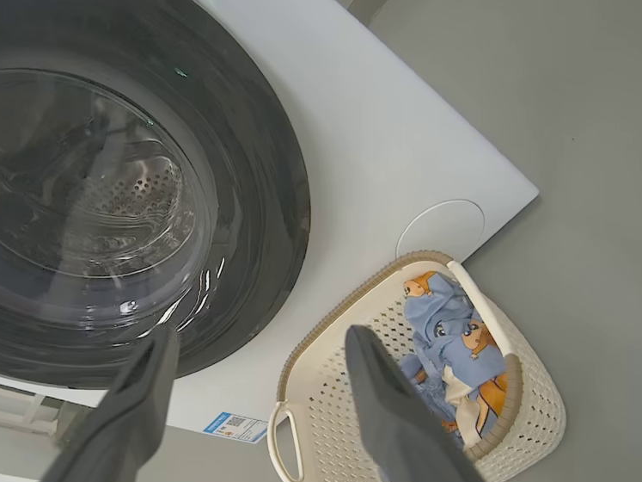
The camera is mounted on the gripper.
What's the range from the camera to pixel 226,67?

~0.320 m.

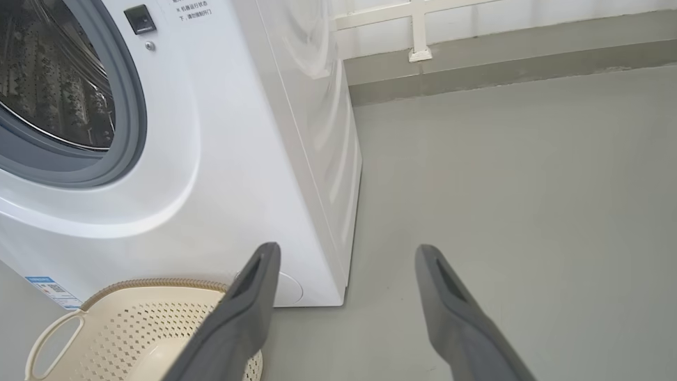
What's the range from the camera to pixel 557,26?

~1.089 m.

